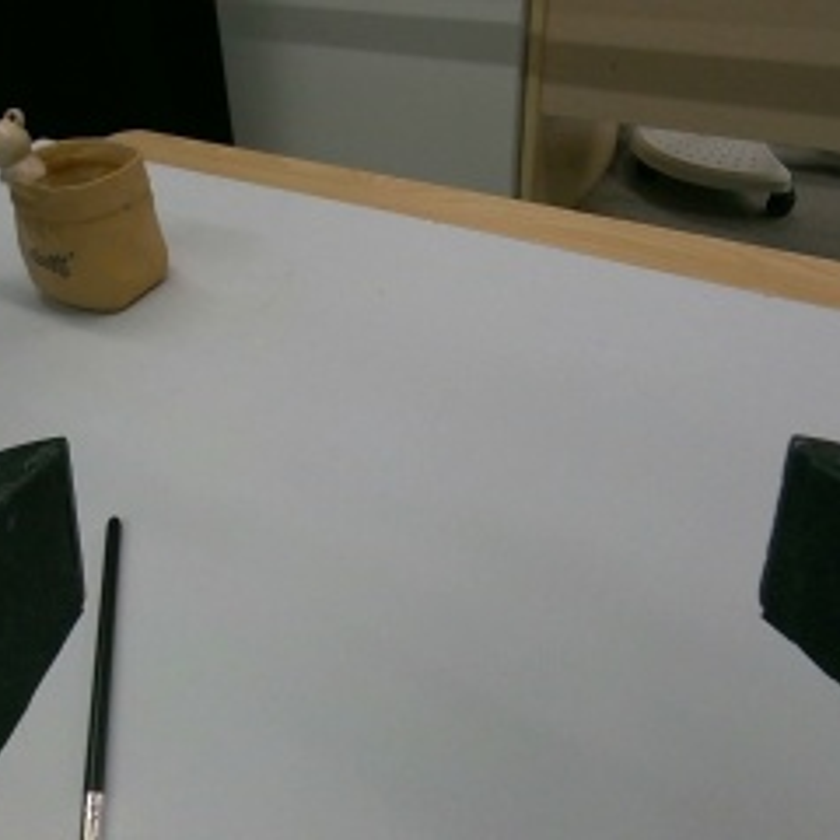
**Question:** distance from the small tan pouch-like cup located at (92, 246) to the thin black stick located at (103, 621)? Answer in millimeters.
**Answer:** 225 mm.

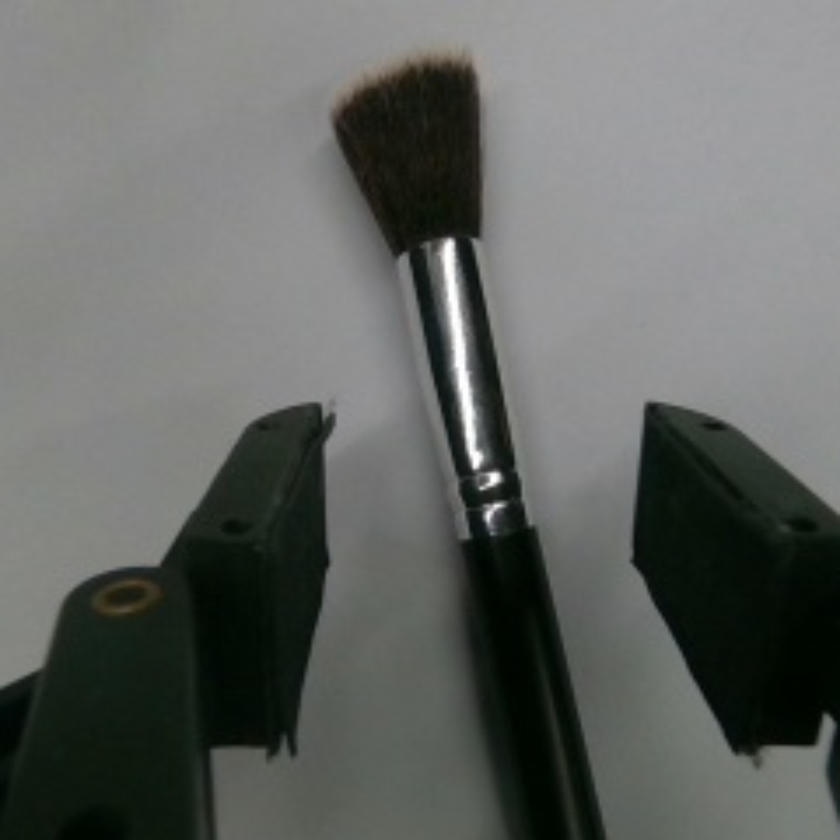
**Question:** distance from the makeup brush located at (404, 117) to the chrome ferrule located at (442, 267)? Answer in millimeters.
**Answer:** 26 mm.

